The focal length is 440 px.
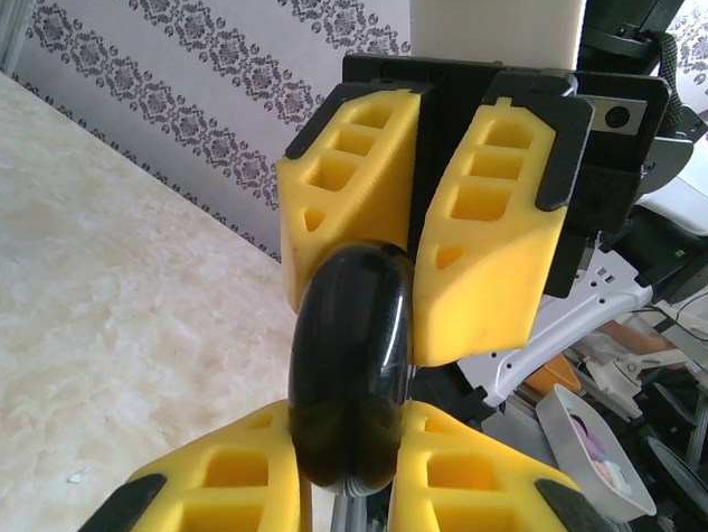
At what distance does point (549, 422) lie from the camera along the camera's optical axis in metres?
0.86

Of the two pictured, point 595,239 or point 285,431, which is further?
point 595,239

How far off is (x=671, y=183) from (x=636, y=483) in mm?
811

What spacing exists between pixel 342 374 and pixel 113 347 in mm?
408

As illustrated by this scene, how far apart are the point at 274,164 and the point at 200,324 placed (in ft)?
1.06

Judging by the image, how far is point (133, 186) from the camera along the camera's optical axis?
2.009 ft

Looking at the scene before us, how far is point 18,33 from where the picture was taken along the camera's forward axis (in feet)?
2.16

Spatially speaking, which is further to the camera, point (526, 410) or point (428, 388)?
point (526, 410)

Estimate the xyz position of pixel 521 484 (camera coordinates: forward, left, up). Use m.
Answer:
(0.062, -0.024, -0.031)

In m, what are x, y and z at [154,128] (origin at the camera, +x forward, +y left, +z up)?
(0.710, 0.325, 0.225)

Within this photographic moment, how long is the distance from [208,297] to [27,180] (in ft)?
0.79

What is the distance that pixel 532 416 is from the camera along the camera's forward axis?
886 millimetres

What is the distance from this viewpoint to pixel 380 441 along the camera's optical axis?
0.232ft

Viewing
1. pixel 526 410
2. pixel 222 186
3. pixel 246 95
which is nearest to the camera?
pixel 246 95

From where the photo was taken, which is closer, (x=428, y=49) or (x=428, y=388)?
(x=428, y=49)

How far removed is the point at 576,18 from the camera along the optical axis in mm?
122

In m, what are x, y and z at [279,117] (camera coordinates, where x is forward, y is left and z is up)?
(0.688, 0.118, 0.233)

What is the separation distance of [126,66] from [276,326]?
471 millimetres

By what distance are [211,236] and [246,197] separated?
12.8cm

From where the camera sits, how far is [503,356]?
445 mm

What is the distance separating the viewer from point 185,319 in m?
0.49

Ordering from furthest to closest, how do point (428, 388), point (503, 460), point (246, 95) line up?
point (246, 95) → point (428, 388) → point (503, 460)

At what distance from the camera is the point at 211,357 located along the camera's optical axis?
0.47 m
